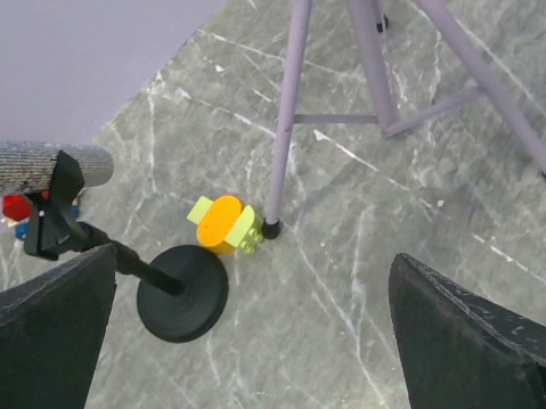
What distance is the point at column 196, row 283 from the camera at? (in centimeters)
53.9
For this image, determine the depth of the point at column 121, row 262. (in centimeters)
44.2
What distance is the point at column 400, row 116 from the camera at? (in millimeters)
559
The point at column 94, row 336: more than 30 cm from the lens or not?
no
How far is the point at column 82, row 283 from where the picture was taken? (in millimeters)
122
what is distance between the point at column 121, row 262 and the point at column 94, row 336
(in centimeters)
32.3
